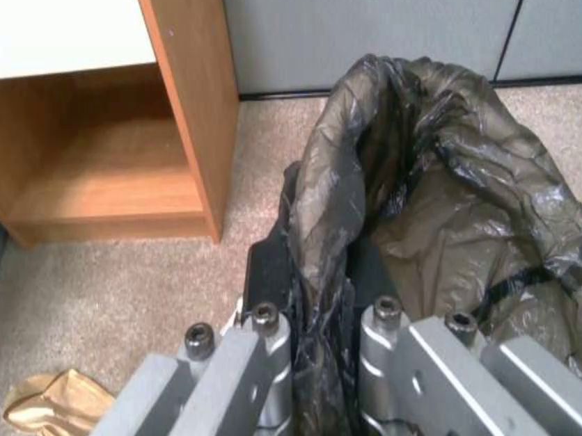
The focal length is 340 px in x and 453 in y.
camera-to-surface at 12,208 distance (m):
0.61
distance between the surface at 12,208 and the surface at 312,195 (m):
0.72
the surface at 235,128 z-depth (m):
0.77
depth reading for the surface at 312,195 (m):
0.12
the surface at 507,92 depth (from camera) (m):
0.76
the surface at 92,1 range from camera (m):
0.37
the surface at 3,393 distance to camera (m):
0.51
